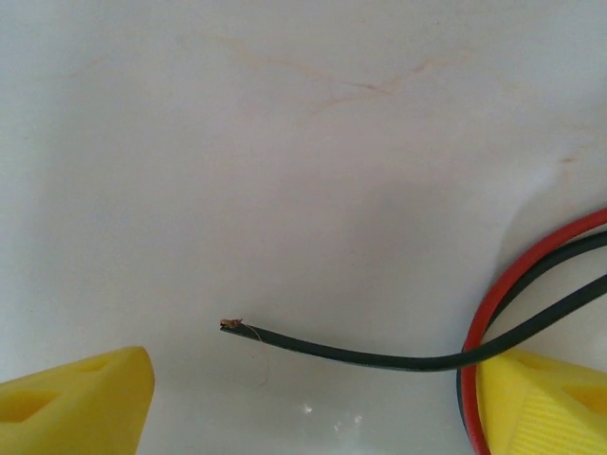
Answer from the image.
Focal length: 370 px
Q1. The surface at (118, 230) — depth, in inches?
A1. approx. 4.6 inches

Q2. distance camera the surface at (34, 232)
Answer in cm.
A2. approx. 12.6 centimeters

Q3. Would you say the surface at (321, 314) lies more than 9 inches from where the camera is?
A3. no

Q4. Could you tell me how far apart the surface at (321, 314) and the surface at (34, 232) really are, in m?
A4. approx. 0.102 meters

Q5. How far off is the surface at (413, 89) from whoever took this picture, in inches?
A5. approx. 3.8 inches

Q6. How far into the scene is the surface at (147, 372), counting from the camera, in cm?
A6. approx. 9.4 centimeters

